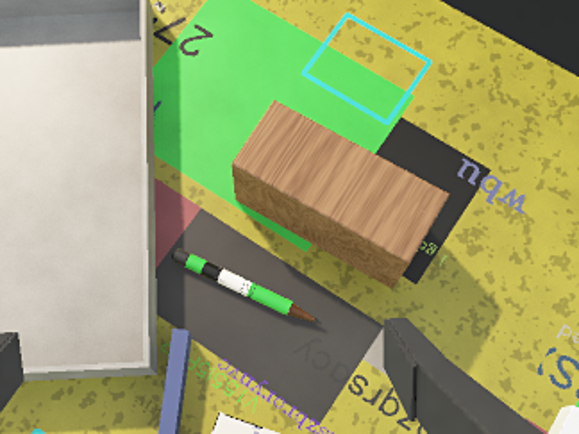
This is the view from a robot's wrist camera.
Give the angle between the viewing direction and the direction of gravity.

20°

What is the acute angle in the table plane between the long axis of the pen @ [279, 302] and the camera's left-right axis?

25°

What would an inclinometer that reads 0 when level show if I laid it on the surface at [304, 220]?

90°

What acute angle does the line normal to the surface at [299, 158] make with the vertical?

0°

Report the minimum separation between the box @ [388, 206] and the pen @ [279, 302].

4 centimeters

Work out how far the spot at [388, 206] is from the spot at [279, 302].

8 centimeters

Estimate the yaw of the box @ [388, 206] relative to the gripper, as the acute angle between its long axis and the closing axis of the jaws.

34°

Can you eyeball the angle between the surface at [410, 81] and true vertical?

90°

